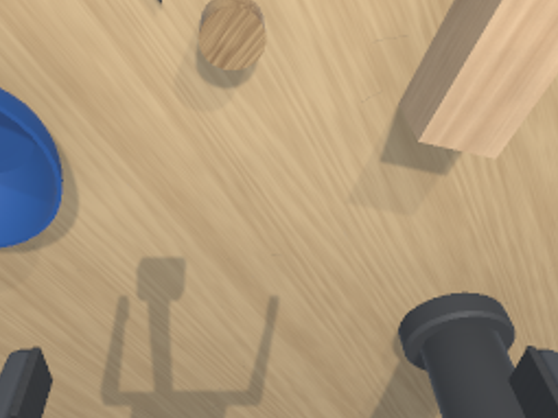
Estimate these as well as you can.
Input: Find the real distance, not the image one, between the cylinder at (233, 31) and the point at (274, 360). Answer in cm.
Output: 33.6 cm.
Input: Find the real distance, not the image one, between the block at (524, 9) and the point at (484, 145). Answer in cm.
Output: 7.7 cm.
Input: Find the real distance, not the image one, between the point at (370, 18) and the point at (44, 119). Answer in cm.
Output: 20.0 cm.
